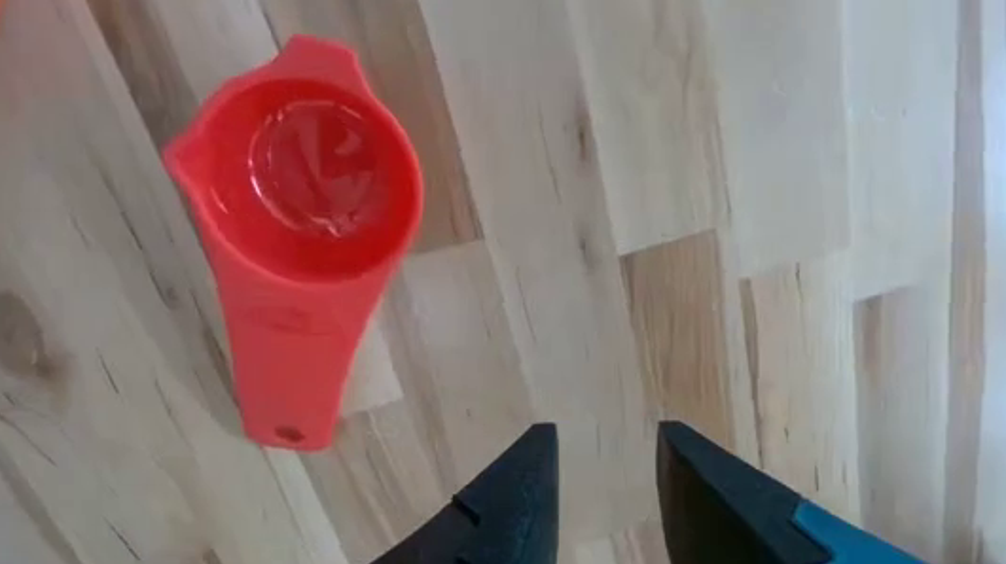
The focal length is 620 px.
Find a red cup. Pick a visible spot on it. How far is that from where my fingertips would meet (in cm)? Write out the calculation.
Where the fingertips would meet: at (617, 449), depth ≈ 10.9 cm
Red cup: at (292, 161), depth ≈ 18.4 cm
Ahead = object depth − fingertip depth = 18.4 − 10.9 = 7.5 cm
Right of the fingertips ≈ -9.0 cm
Down from the fingertips ≈ -7.4 cm
Total distance = √(ahead² + right² + down²) = √(7.5² + (-9.0)² + (-7.4)²) = 13.9 cm
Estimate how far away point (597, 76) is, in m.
0.20
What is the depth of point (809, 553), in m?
0.06
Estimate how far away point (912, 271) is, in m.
0.25
